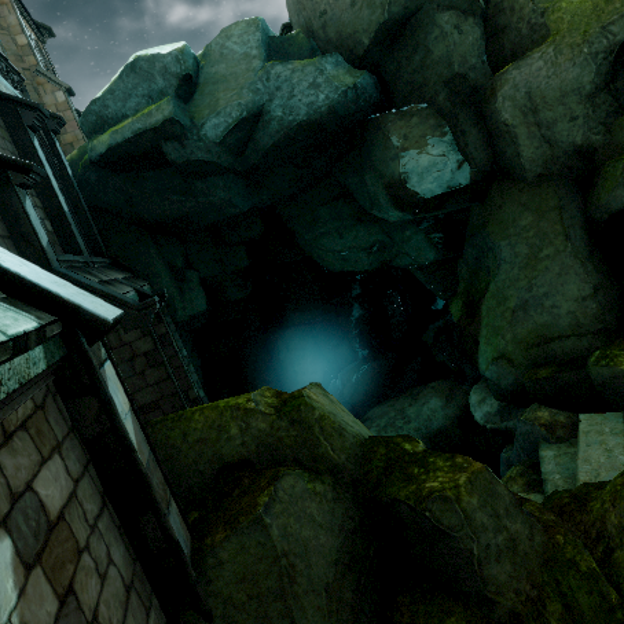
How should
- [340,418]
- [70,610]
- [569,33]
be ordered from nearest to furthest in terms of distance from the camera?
[70,610] → [340,418] → [569,33]

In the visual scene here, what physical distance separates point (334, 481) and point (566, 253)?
8.59m

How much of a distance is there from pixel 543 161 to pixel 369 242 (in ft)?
23.5

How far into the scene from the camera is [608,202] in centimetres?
983

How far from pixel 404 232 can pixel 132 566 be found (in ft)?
44.6

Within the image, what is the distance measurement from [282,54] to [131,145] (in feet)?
17.4

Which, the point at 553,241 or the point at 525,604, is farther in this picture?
the point at 553,241

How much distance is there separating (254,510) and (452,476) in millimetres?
2178

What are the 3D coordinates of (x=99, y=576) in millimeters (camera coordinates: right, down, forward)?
(-1521, 1866, 3301)

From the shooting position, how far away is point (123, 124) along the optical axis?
41.3 ft

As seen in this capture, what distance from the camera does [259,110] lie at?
1222 cm

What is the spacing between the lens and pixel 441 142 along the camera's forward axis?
11.7m

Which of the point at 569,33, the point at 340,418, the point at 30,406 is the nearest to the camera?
the point at 30,406

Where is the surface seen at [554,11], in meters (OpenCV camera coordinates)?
(5.95, -7.40, 10.26)

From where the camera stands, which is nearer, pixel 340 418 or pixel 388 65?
pixel 340 418

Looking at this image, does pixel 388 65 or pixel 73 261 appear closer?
pixel 73 261

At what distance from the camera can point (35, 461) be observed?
300cm

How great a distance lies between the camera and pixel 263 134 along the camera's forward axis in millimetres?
12647

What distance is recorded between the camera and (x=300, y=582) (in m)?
4.63

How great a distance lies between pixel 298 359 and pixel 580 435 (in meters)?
18.0

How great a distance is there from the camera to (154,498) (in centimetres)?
405

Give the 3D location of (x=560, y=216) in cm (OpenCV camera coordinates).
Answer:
(607, -239, 1073)

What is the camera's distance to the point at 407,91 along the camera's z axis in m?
11.8
